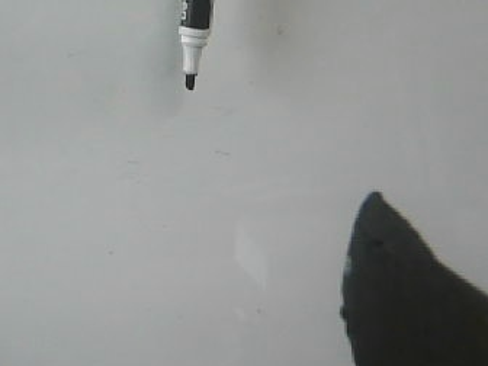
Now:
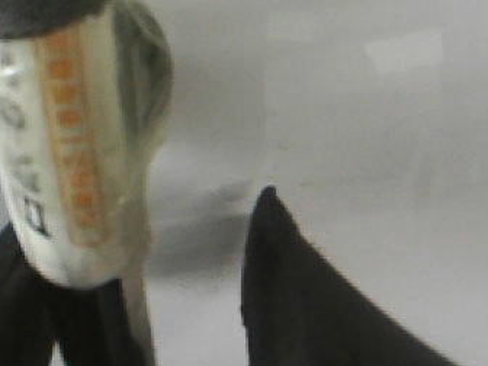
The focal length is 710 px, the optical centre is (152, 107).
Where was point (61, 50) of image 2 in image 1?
out of view
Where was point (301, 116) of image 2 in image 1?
out of view
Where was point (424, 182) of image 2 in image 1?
out of view
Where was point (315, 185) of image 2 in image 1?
out of view
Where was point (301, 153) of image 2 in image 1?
out of view
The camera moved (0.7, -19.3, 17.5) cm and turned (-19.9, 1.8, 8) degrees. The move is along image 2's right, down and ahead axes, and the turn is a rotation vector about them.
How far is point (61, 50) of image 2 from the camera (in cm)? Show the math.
In image 1: out of view, so can't triangulate
Depth ≈ 7.6 cm
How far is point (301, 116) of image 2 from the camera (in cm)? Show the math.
In image 1: out of view, so can't triangulate
Depth ≈ 11.6 cm
